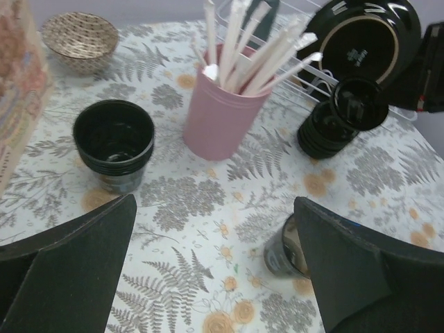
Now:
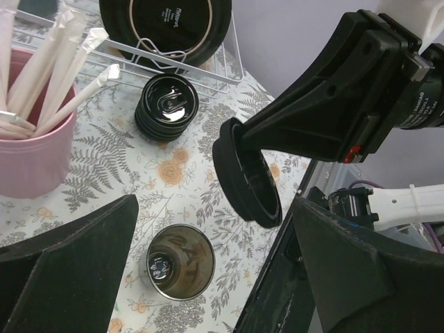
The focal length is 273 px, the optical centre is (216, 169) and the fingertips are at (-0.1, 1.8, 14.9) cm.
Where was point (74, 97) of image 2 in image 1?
[275, 80]
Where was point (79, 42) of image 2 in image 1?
[292, 43]
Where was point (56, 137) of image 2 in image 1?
[251, 103]
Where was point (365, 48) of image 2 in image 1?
out of view
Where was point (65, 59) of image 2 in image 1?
[278, 54]
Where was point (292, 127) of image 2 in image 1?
out of view
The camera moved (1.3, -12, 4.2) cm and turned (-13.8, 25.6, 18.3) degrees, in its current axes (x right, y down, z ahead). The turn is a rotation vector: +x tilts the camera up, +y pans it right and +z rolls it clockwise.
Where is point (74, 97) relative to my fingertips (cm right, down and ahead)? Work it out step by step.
Same point in image 1: (275, 80)
Lens distortion: small
Without the rotation = (275, 80) rotated by (13.8, -25.6, -18.3) degrees = (104, 0)
Shift in y = 0 - 97 = -97 px
Pixels from centre = 0 - 169 = -169 px
Depth = (focal length × move down - pixels from centre × move ahead) / shift = (273 × (-12) - (-169) × 4.2) / (-97) = (-3276 - (-709.8)) / (-97) = -2566.2 / (-97) = 26.5 cm
Right of the camera = (x - centre x) × depth / focal length = (74 - 216) × 26.5 / 273 = -13.8 cm
Down from the camera = (y - centre y) × depth / focal length = (97 - 169) × 26.5 / 273 = -7.0 cm
From the fingertips = (right, down, depth) - fingertips = (-13.8, -7.0, 26.5) - (-0.1, 1.8, 14.9) = (-13.7, -8.8, 11.6) cm
Between the fingers? no
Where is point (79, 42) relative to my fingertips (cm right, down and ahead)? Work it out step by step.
Same point in image 1: (292, 43)
Lens distortion: small
Without the rotation = (292, 43) rotated by (13.8, -25.6, -18.3) degrees = (108, -51)
Shift in y = -51 - 42 = -93 px
Pixels from centre = -51 - 169 = -220 px
Depth = (focal length × move down - pixels from centre × move ahead) / shift = (273 × (-12) - (-220) × 4.2) / (-93) = (-3276 - (-924)) / (-93) = -2352 / (-93) = 25.3 cm
Right of the camera ≈ -12.8 cm
Down from the camera ≈ -11.9 cm
From the fingertips = (right, down, depth) - fingertips = (-12.8, -11.9, 25.3) - (-0.1, 1.8, 14.9) = (-12.7, -13.7, 10.4) cm
Between the fingers? no
